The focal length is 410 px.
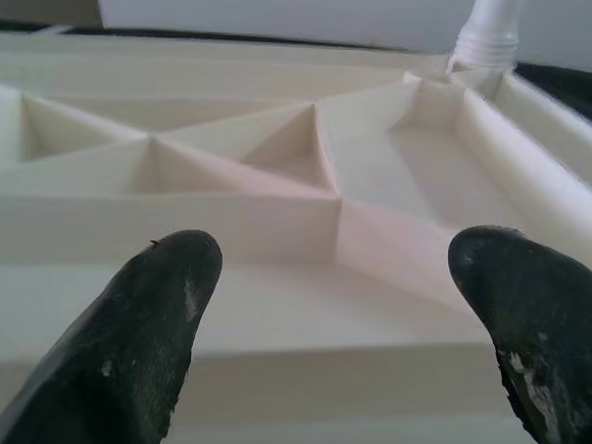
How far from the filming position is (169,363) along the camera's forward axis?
0.072m

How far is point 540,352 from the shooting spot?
69mm

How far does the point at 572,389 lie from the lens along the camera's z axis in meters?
0.063

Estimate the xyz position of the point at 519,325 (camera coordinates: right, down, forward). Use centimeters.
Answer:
(4.0, 1.9, 7.4)

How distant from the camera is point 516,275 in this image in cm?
7.6

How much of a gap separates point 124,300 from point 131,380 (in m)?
0.013

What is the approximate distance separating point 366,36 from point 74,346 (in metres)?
0.435

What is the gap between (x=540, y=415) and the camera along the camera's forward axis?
6.7cm

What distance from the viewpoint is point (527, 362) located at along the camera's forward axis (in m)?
0.072

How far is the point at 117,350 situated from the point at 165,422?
22 mm

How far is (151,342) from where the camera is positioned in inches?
2.59

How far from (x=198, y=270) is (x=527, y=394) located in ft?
0.211

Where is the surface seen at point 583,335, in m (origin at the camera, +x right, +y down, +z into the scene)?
(0.044, 0.017, 0.063)

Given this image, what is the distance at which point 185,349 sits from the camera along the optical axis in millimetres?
79

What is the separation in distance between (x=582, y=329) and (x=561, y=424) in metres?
0.015

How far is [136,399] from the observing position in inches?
2.51

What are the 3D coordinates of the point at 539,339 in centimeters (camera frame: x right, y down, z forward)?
(4.1, 2.0, 7.0)
